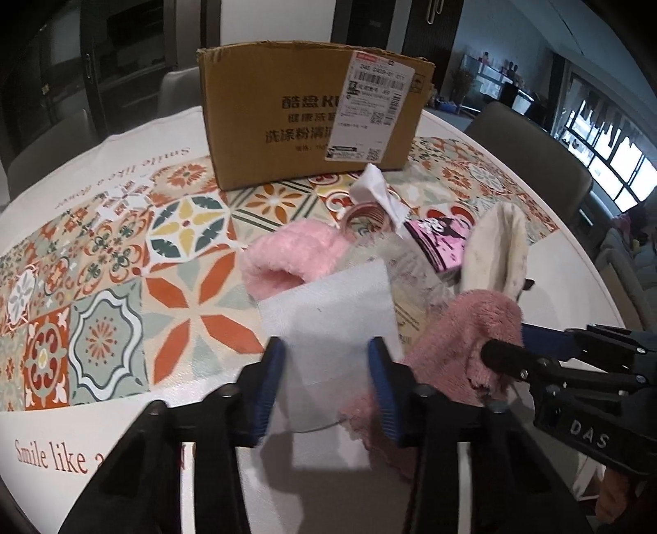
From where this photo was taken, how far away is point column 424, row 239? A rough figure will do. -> About 19 centimetres
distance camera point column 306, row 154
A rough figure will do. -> About 24 centimetres
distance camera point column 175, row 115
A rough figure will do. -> About 41 centimetres
